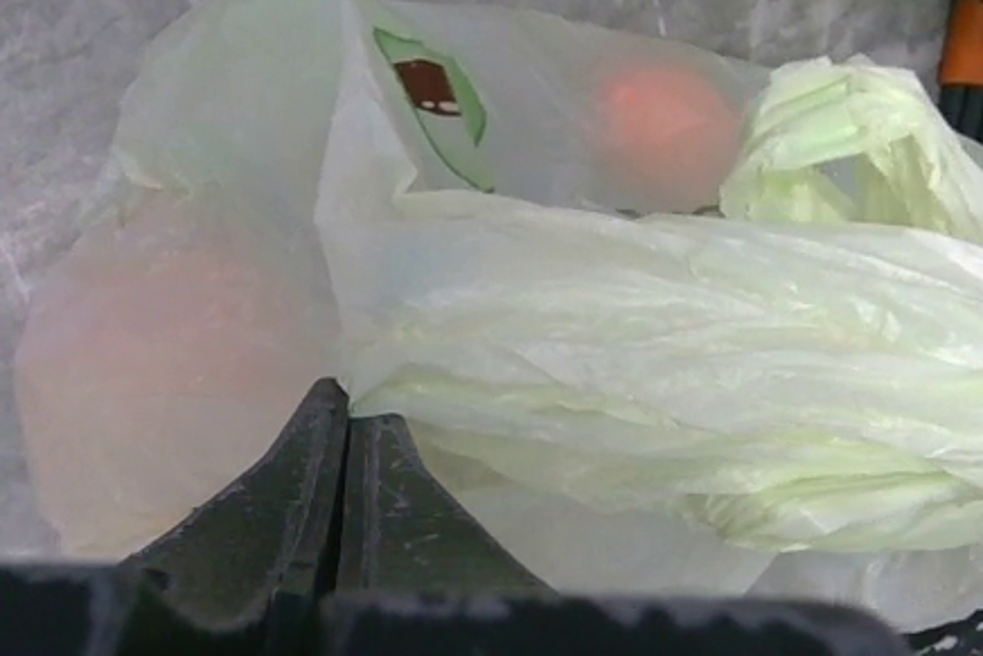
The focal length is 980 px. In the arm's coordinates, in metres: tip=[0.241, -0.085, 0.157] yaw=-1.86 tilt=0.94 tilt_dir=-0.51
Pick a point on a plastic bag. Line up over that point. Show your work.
Plastic bag: at (902, 395)
Going straight down, the gripper lands at: (236, 358)
Error right in the image ≈ 0.082 m
Error up in the image ≈ 0.001 m
Image right, in the arm's axes = (cos(yaw), sin(yaw)) = (cos(-1.86), sin(-1.86)) = (-0.285, -0.958)
Image up, in the arm's axes = (-sin(yaw), cos(yaw)) = (0.958, -0.285)
Move = error right × image right + error up × image up = 0.082 × (-0.285, -0.958) + 0.001 × (0.958, -0.285) = (-0.022, -0.079) m
Target = tip + move = (0.241, -0.085) + (-0.022, -0.079) = (0.219, -0.164) m
Distance to move = √((-0.022)² + (-0.079)²) = 0.082 m
Lined up before the move (within 0.02 m)? 0.082 ≥ 0.02, so no
